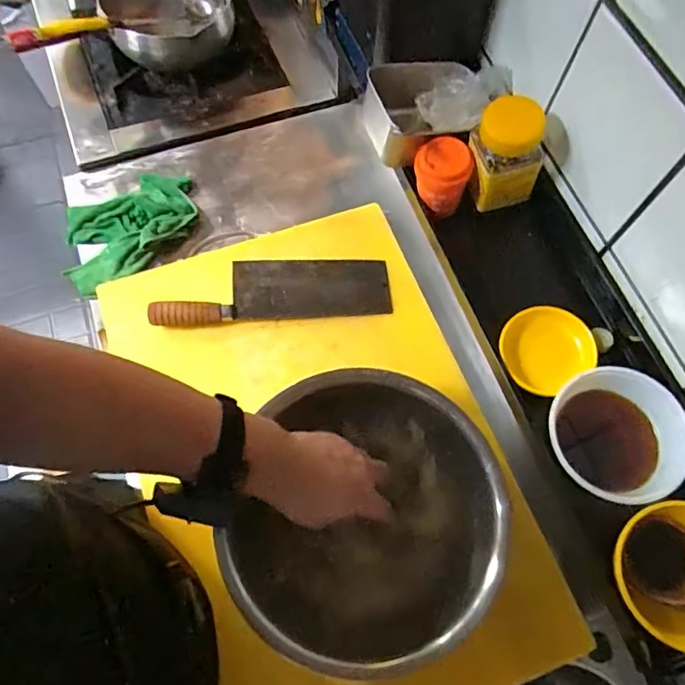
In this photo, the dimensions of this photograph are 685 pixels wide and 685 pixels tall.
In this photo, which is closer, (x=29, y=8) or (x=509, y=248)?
(x=509, y=248)

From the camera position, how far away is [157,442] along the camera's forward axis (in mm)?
410

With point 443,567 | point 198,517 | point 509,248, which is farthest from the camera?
point 509,248

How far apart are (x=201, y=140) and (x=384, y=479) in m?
0.576

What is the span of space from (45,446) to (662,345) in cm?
52.5

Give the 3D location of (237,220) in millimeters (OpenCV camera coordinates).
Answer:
(-149, -174, 756)

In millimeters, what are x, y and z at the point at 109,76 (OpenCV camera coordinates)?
(-369, -421, 845)

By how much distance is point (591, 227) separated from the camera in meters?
0.541

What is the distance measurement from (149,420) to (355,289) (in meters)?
0.349

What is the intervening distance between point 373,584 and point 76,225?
589 mm

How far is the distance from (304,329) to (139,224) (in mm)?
281

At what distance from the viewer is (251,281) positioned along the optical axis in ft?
2.197

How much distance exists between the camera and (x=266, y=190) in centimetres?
78.5

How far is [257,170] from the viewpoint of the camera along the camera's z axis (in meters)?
0.787

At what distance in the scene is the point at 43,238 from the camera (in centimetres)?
152.6

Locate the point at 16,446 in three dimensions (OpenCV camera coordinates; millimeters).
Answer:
(-224, 71, 367)

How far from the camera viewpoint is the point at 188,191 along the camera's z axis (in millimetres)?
751

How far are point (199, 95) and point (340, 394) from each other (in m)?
0.546

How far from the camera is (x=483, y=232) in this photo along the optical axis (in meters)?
0.641

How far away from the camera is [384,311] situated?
67.9cm

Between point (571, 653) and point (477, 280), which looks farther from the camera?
point (477, 280)

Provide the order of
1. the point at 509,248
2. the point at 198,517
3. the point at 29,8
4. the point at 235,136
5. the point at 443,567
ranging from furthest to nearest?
the point at 29,8
the point at 235,136
the point at 509,248
the point at 443,567
the point at 198,517
